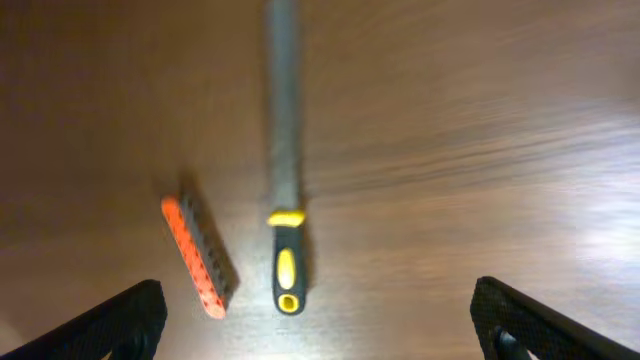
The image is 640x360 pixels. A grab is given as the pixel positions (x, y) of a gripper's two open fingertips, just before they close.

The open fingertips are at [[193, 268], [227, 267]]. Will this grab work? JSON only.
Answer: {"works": true}

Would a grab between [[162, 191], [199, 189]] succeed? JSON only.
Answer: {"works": false, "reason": "off_balance"}

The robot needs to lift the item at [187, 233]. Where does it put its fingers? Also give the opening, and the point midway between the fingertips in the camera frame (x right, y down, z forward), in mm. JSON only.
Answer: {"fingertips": [[174, 256], [233, 249]], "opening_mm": 59, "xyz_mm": [-104, 63, 285]}

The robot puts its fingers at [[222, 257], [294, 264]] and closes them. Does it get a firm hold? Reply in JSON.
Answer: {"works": false, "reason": "finger_hits_object"}

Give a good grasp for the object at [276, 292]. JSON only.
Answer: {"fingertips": [[263, 258], [317, 262]]}

